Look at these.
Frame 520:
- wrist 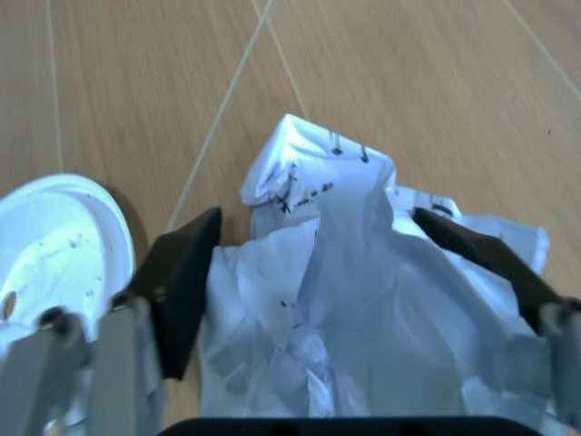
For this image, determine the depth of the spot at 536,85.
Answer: 174 millimeters
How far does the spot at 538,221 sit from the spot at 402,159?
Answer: 73 millimeters
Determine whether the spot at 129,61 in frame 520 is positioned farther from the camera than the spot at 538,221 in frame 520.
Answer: yes
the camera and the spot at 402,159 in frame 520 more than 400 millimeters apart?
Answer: no
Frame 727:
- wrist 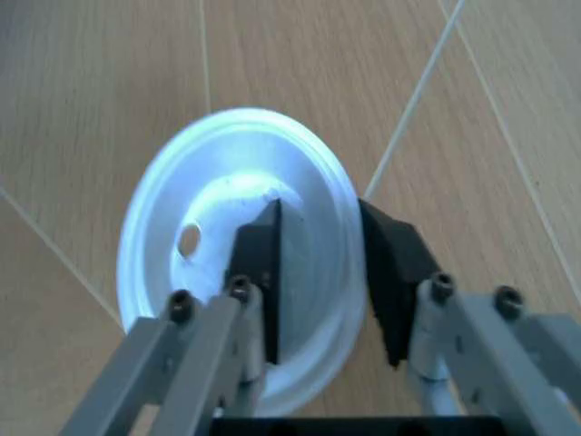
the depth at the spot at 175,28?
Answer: 170 millimeters
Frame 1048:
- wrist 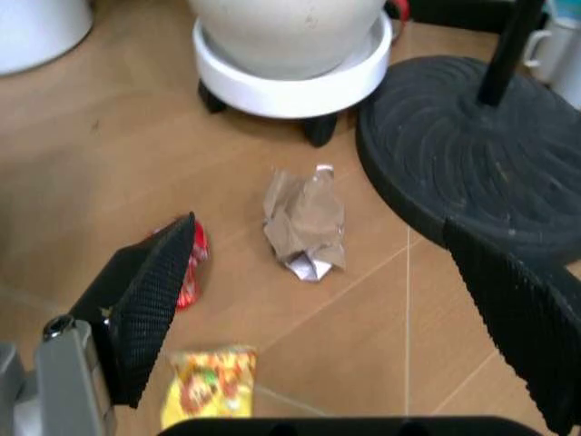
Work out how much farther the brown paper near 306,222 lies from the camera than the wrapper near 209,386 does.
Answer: 73 millimeters
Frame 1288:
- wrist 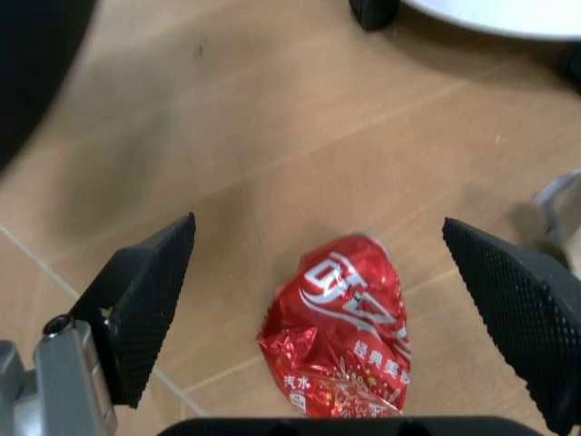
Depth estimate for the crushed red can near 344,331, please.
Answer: 179 millimeters
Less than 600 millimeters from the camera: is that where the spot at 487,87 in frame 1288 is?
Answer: yes
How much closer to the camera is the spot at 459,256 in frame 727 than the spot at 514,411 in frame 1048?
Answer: 190 millimeters
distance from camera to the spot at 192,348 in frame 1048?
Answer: 364 millimeters
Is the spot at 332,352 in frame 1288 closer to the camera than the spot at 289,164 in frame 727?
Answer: no
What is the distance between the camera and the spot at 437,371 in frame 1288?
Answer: 206 millimeters
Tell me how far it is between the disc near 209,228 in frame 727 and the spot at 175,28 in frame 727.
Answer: 98 millimeters
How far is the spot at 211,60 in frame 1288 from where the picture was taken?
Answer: 412 millimeters
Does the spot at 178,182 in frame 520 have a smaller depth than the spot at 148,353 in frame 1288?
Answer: no
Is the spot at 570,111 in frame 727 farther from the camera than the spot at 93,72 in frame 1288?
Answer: no
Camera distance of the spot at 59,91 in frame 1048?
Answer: 679 millimeters
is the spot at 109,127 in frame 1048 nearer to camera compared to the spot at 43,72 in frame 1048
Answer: yes
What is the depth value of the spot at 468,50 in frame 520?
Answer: 185 millimeters
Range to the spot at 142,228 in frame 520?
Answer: 170 millimeters
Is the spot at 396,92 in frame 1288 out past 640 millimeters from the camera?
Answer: no
